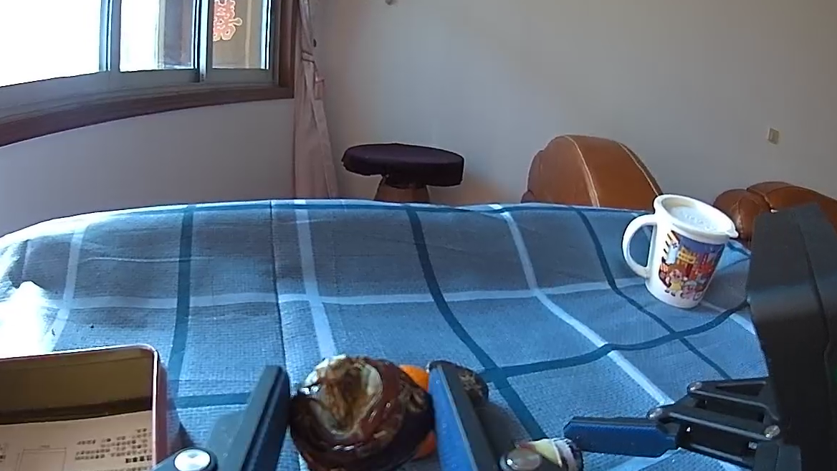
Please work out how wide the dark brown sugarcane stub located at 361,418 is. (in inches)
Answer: 1.4 in
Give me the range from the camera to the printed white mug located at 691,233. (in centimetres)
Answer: 33.3 cm
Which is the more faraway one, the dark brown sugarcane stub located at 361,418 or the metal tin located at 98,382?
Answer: the metal tin
